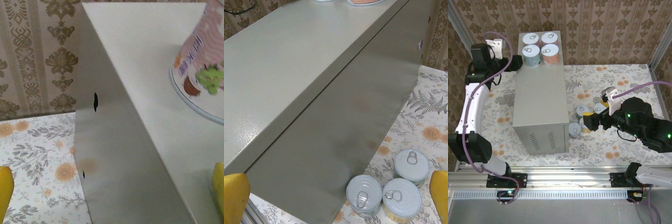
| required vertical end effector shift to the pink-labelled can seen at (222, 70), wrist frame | up by 4.1 centimetres |
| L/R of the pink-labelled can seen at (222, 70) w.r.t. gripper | right |
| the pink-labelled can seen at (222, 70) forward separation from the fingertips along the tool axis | 3.2 centimetres |
